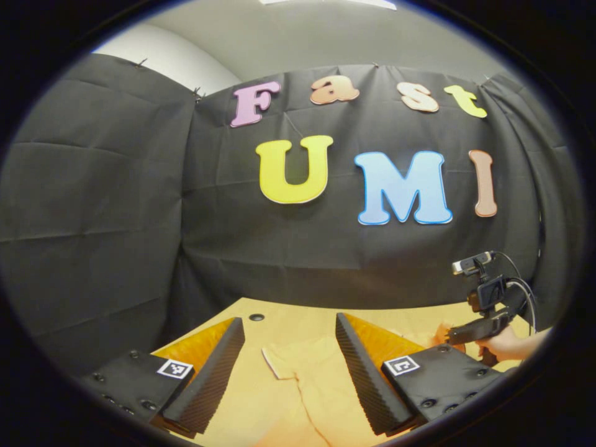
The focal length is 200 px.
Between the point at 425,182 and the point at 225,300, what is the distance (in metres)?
1.127

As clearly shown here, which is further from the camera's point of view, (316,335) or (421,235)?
(421,235)

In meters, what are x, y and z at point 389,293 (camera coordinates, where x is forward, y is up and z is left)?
(0.703, -0.319, -0.377)

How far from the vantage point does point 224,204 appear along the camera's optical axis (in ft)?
3.054

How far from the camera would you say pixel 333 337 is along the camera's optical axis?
1.701 ft

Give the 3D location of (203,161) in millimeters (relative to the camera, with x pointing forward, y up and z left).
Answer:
(1002, 413, 536)

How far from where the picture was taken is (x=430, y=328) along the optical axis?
471 millimetres

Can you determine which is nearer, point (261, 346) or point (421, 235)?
point (261, 346)

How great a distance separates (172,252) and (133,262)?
259mm

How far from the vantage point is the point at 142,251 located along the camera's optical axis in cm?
76.3

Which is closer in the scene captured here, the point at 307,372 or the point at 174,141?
the point at 307,372

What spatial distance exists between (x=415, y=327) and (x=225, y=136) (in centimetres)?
135.8

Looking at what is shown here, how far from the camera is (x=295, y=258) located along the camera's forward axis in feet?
2.672

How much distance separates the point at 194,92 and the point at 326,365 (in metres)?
2.053

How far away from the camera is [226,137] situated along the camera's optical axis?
3.207 feet

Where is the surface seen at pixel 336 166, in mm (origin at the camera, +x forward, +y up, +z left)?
(798, 276, -163)

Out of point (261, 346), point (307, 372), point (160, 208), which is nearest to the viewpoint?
point (307, 372)

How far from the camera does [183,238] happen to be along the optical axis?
3.243 feet

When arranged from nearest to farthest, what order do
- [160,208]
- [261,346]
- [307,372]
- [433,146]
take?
[307,372] → [261,346] → [433,146] → [160,208]

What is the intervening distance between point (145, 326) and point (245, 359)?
2.298 feet

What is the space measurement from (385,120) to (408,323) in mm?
961

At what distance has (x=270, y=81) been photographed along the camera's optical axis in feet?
3.120

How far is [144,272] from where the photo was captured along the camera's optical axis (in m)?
0.749
